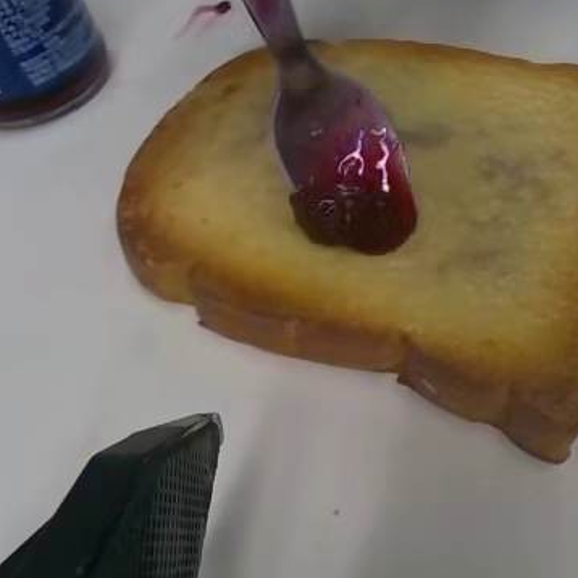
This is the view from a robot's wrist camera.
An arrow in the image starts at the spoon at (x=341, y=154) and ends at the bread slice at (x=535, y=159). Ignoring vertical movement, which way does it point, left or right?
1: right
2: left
1
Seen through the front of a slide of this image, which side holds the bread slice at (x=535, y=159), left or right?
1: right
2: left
1
